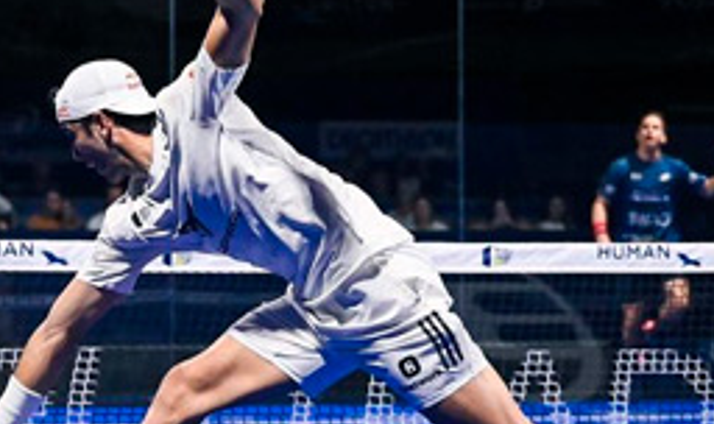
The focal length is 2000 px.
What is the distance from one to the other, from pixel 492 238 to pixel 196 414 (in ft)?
29.7

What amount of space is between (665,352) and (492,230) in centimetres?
198

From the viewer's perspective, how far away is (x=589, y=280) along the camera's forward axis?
1406cm

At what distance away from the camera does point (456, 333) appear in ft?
18.7

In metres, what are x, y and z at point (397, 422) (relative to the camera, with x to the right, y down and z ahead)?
(0.24, 1.26, 11.98)

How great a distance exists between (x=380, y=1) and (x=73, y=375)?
4583 millimetres

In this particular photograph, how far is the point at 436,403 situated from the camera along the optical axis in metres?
5.71

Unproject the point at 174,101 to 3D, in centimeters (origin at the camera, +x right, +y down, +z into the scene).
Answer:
(-52, -31, 563)

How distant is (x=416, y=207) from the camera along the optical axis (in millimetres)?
14738

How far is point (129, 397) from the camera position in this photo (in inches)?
531

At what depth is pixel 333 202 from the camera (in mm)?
5738

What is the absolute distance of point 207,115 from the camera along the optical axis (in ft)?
18.2

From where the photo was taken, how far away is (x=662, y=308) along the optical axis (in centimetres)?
1277

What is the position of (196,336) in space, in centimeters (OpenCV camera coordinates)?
(-109, 84, 1357)

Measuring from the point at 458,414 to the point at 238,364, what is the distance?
0.66 m

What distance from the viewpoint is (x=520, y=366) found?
1319cm

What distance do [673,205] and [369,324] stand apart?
7679 mm
